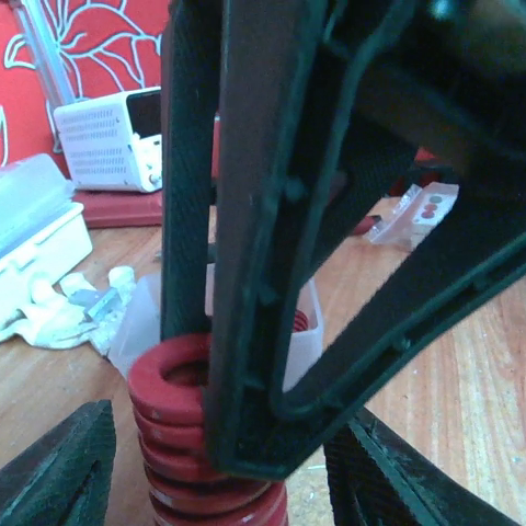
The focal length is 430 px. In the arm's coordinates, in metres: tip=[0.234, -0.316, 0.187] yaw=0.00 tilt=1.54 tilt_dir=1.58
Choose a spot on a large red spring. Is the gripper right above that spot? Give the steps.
Large red spring: pixel (189, 493)
Going straight down, the gripper lands at: (217, 418)
Error right in the image ≈ -0.004 m
Error up in the image ≈ -0.021 m
Image right, in the arm's axes = (cos(yaw), sin(yaw)) = (cos(0.00), sin(0.00)) = (1.000, 0.000)
Image up, in the arm's axes = (-sin(yaw), cos(yaw)) = (0.000, 1.000)
Move = error right · image right + error up · image up = -0.004 · (1.000, 0.000) + (-0.021) · (0.000, 1.000) = (-0.004, -0.021) m
Target = tip + move = (0.234, -0.316) + (-0.004, -0.021) = (0.230, -0.337) m
Distance to move = √((-0.004)² + (-0.021)²) = 0.021 m
Lined up (within 0.02 m)? 0.021 ≥ 0.02, so no
